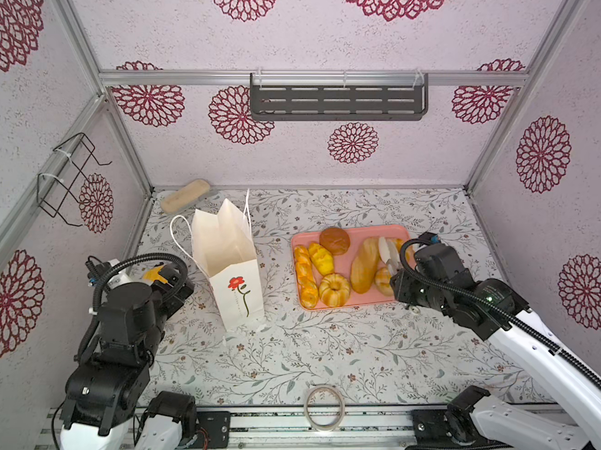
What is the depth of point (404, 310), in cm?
94.5
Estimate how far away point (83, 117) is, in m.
0.89
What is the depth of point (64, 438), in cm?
41.1
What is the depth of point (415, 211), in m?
1.18
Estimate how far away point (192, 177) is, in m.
1.24
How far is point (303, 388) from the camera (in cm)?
81.4
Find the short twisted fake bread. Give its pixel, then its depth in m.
(322, 258), 1.006 m
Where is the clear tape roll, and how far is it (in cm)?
(341, 399), 78.0 cm
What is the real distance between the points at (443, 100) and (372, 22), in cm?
33.3
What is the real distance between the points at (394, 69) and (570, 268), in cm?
68.4
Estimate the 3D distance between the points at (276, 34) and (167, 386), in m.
0.92
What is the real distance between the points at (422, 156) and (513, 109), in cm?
29.1
